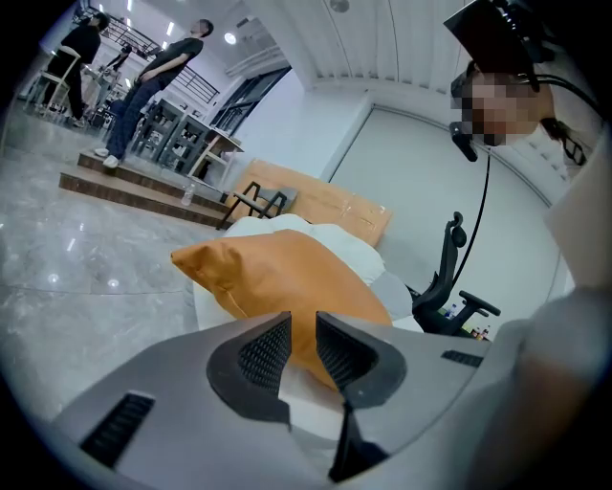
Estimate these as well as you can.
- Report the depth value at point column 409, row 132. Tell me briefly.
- The distance from the camera to point column 409, row 132 is 133.0 cm.
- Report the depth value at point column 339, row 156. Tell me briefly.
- The distance from the camera to point column 339, row 156 is 161.6 cm.
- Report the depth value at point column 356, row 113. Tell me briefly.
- The distance from the camera to point column 356, row 113 is 144.6 cm.
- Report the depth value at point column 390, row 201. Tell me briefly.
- The distance from the camera to point column 390, row 201 is 137.6 cm.
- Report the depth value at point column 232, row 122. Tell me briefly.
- The distance from the camera to point column 232, row 122 is 334.6 cm.
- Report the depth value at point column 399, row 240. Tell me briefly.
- The distance from the camera to point column 399, row 240 is 129.9 cm.
